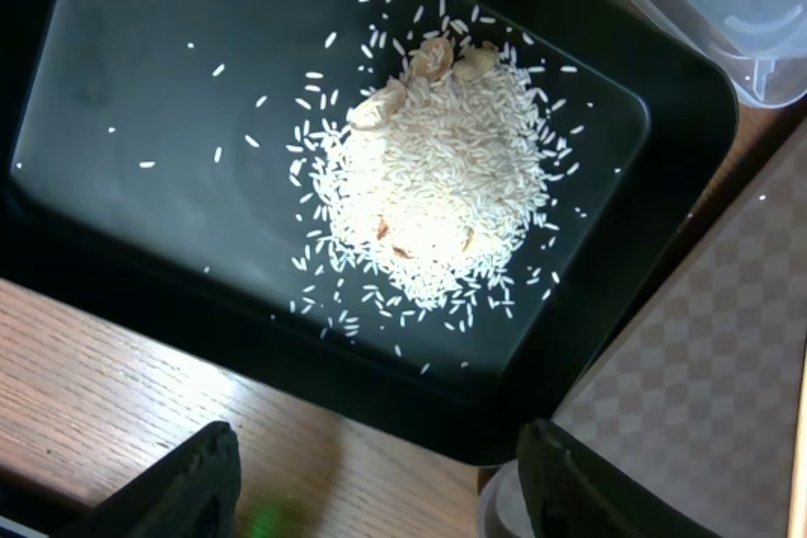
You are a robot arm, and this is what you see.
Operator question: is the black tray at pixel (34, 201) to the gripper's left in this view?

yes

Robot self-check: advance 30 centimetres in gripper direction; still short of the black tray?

no

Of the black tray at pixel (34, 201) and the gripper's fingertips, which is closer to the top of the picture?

the black tray at pixel (34, 201)

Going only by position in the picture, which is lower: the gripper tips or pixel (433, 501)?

pixel (433, 501)

